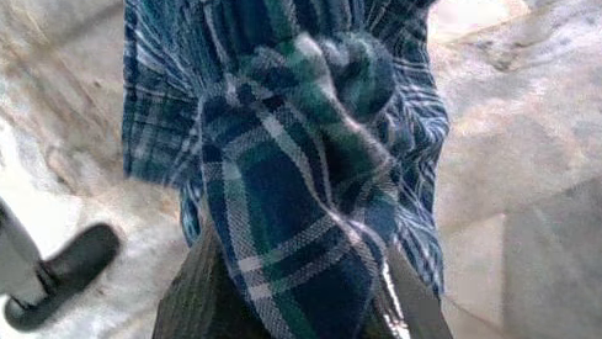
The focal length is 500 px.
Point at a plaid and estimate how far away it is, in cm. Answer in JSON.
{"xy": [283, 101], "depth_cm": 6.6}
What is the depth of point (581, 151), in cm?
79.2
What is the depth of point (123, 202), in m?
0.786
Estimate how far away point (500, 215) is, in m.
0.761
